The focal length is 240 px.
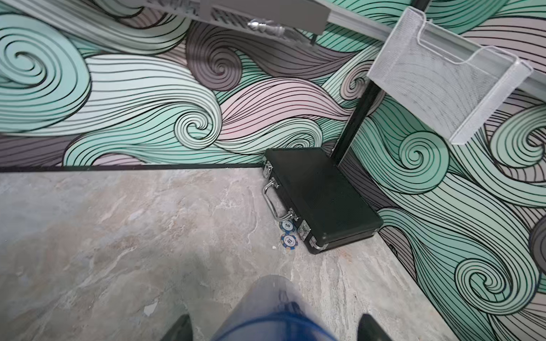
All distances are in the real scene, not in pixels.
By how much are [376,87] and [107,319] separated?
2.559 feet

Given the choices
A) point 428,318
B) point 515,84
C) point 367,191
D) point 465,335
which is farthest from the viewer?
point 367,191

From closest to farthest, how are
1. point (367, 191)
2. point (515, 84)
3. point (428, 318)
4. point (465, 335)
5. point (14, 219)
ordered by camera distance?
point (14, 219), point (515, 84), point (428, 318), point (465, 335), point (367, 191)

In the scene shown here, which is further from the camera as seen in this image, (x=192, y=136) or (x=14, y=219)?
(x=192, y=136)

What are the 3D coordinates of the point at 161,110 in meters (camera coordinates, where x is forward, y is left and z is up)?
(0.554, 0.253, 0.127)

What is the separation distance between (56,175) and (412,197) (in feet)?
2.72

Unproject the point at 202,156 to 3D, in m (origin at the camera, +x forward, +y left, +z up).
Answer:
(0.664, 0.194, 0.035)

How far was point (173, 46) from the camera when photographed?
490 millimetres

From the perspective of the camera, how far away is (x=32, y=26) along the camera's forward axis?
39.9 cm

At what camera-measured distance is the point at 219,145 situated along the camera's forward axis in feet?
2.19

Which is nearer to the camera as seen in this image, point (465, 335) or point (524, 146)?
point (524, 146)

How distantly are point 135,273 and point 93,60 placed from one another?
0.37 meters

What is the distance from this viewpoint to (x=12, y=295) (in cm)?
32.2

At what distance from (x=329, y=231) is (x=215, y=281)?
0.814 ft

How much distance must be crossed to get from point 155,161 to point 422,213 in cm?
70.1

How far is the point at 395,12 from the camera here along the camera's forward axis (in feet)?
1.98

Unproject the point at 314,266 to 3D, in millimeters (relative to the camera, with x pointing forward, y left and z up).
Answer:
(503, -89, -195)

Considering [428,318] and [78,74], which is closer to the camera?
[78,74]

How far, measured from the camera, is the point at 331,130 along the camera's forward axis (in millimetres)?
795

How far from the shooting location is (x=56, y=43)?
421 mm

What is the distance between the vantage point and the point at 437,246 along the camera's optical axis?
57.7 cm

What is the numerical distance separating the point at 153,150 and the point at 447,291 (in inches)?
31.06

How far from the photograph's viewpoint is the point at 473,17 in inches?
20.13
